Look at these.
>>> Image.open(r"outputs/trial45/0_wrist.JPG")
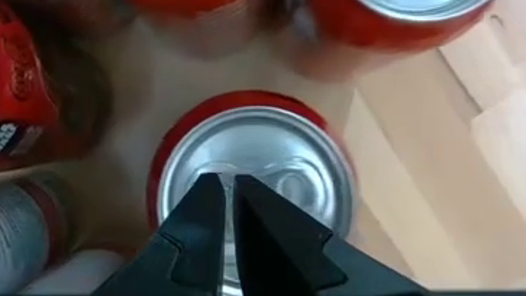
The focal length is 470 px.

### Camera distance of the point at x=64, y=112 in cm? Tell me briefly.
Estimated at 17.2cm.

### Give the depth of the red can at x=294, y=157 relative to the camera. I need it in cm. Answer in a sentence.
It's about 13.1cm away.

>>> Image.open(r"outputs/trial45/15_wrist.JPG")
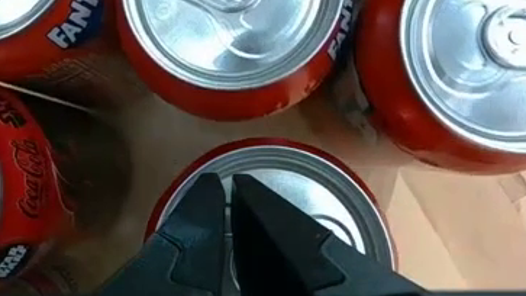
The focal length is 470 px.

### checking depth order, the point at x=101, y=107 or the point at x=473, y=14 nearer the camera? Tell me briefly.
Should be the point at x=473, y=14.

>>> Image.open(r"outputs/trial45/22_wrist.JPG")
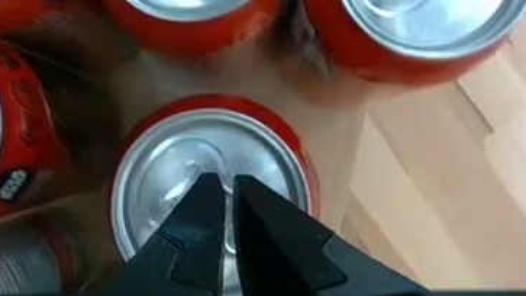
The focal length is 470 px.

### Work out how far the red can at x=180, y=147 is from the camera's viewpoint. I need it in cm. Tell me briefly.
Somewhere near 12.8cm.

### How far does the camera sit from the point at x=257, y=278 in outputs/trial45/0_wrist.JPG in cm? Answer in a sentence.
Its depth is about 8.4cm.

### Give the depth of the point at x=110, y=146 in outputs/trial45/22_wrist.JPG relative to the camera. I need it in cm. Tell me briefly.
Maybe 25.0cm.

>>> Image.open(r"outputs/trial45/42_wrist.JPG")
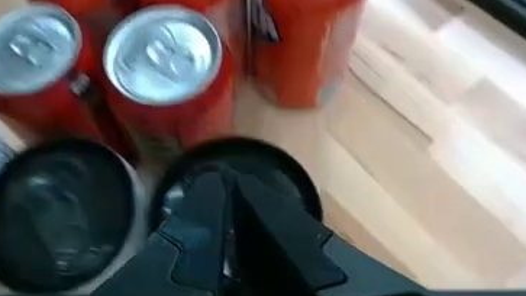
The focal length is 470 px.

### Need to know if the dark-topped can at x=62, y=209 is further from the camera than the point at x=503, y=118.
No

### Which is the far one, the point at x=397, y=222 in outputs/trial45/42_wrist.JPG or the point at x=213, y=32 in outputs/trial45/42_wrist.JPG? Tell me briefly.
Probably the point at x=397, y=222 in outputs/trial45/42_wrist.JPG.

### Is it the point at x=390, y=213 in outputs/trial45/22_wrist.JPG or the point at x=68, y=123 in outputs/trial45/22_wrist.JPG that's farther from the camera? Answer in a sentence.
The point at x=390, y=213 in outputs/trial45/22_wrist.JPG is the more distant one.

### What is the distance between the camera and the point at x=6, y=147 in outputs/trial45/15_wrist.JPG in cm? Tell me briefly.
Somewhere near 11.1cm.

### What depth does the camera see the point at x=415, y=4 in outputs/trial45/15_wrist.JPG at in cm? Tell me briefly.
11.6cm.

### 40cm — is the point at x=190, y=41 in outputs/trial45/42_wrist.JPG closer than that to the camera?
Yes

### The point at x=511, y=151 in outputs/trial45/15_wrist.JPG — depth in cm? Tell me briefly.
Estimated at 11.6cm.

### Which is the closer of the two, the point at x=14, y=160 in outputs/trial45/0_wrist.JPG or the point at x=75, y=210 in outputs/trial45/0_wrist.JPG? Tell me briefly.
The point at x=14, y=160 in outputs/trial45/0_wrist.JPG.

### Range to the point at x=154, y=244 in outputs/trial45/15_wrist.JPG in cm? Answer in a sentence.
I'd estimate 7.0cm.

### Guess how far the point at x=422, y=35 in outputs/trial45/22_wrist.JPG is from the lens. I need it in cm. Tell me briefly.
Roughly 13.3cm from the viewpoint.

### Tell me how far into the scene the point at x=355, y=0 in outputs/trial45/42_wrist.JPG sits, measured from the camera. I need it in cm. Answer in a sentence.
It's roughly 24.5cm from the lens.

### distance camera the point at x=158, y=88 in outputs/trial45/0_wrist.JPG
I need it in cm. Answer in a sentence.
The camera is 25.1cm from the point at x=158, y=88 in outputs/trial45/0_wrist.JPG.

